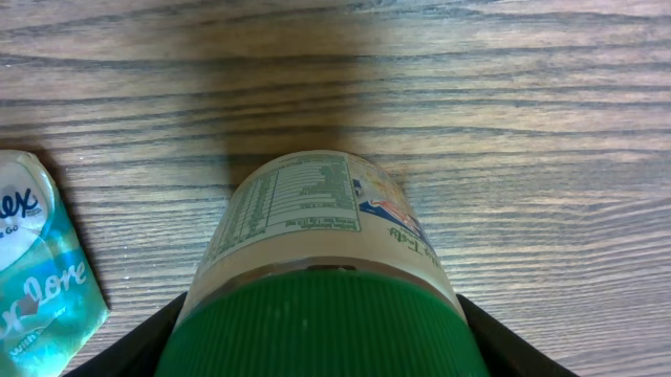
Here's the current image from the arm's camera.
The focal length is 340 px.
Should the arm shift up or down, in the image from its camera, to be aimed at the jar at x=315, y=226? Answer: up
